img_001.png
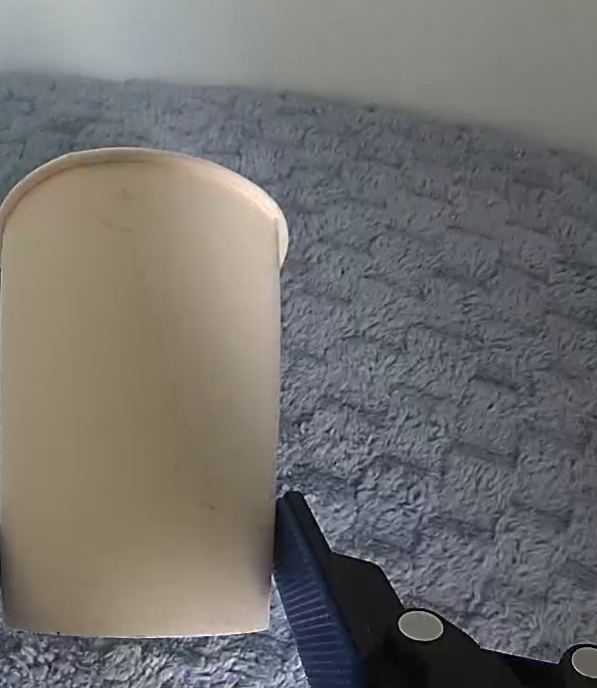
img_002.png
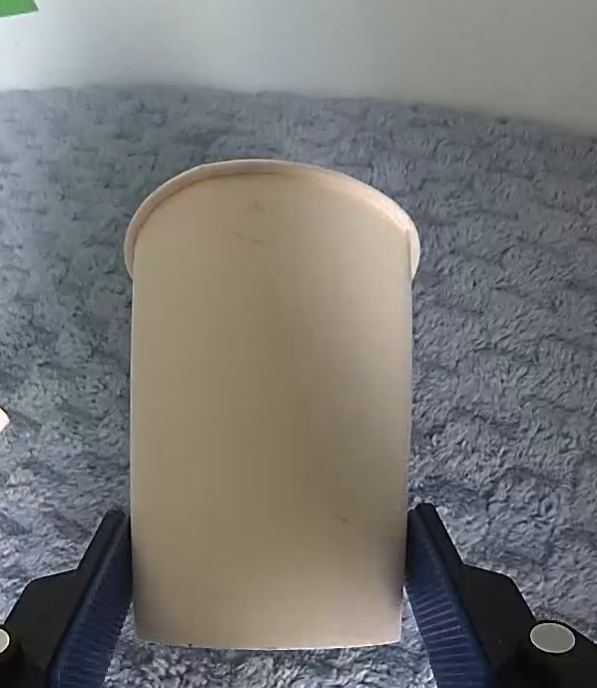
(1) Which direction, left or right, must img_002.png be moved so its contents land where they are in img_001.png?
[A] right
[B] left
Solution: B
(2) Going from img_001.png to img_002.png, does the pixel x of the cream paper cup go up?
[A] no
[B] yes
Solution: B
